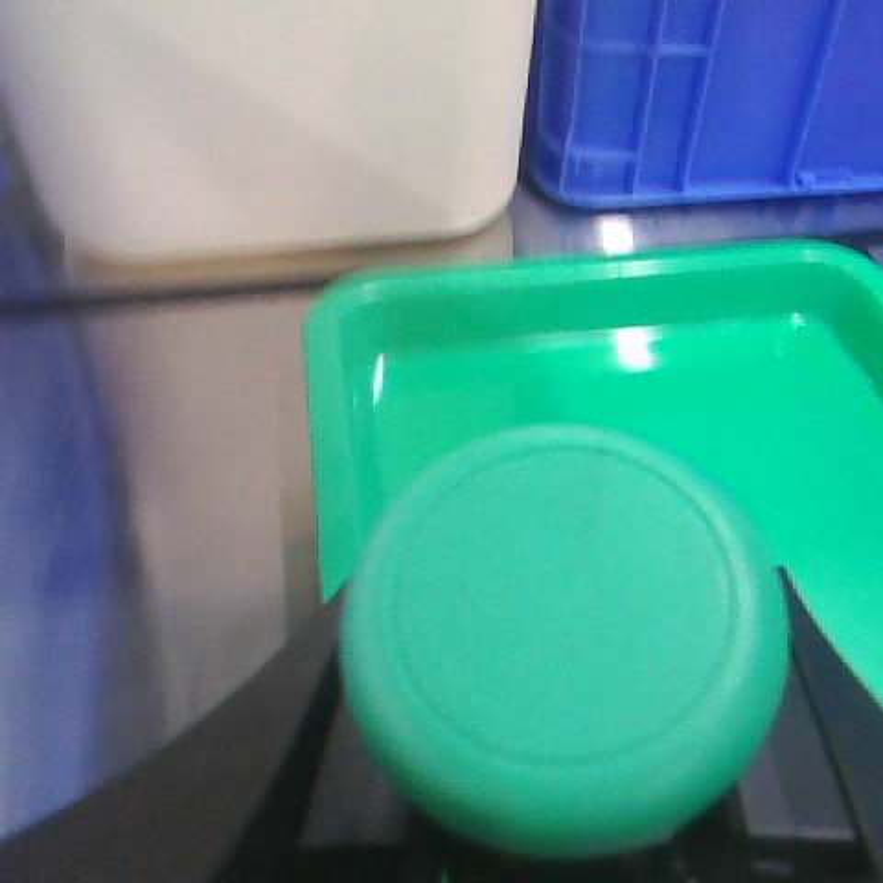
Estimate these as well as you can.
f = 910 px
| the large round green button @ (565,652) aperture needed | 37 millimetres |
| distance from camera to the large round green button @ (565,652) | 73 millimetres |
